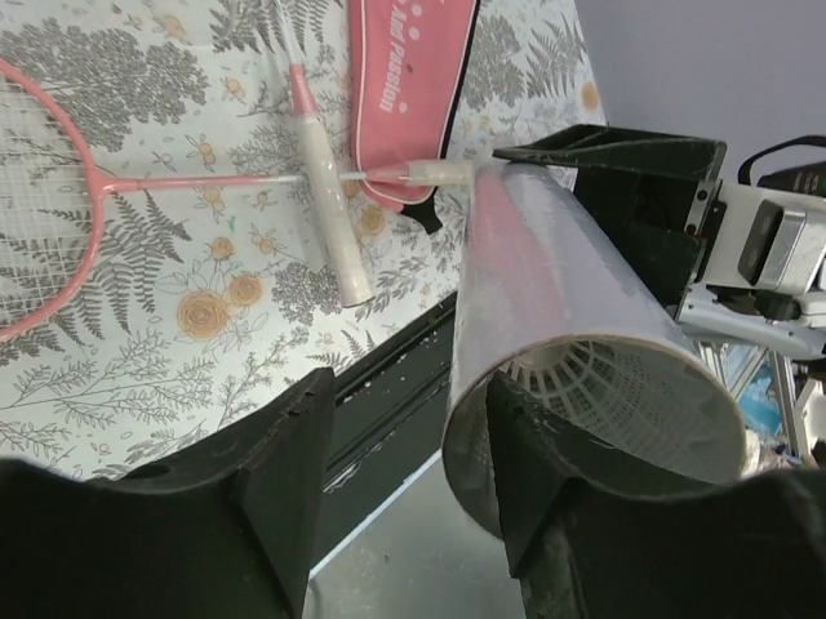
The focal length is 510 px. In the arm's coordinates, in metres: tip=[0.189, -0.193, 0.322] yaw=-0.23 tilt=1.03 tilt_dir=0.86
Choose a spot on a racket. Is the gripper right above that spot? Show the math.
Racket: pixel (56, 190)
Where the gripper would land: (171, 334)
Gap right in the picture ≈ -0.076 m
Gap up in the picture ≈ 0.102 m
Picture right, in the arm's axes = (cos(yaw), sin(yaw)) = (cos(-0.23), sin(-0.23)) = (0.974, -0.228)
Picture up, in the arm's axes = (-sin(yaw), cos(yaw)) = (0.228, 0.974)
Move = gap right * picture right + gap up * picture up = -0.076 * (0.974, -0.228) + 0.102 * (0.228, 0.974) = (-0.051, 0.117) m
Target = tip + move = (0.189, -0.193) + (-0.051, 0.117) = (0.138, -0.076) m
Length of the move = sqrt((-0.051)^2 + 0.117^2) = 0.128 m
Lined up (within 0.02 m)? 0.128 >= 0.02, so no
